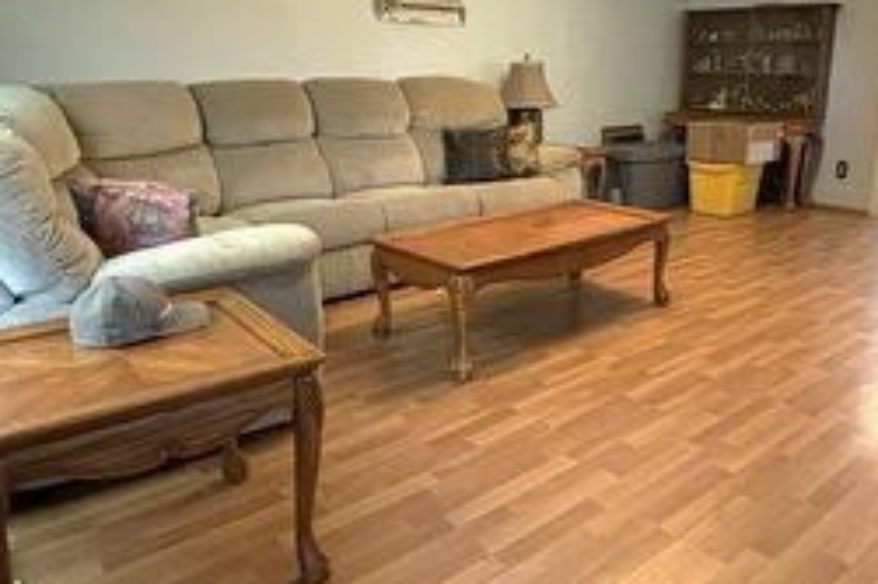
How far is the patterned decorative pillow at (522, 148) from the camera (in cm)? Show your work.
Endpoints: (524, 120), (524, 177)
True size ≈ 33.7 cm
Size in pixels = 177 - 120 = 57 px
Focal length ≈ 710 px
Distance from the camera = focal length * true size / size in pixels = 710 * 33.7 / 57 = 419.8 cm
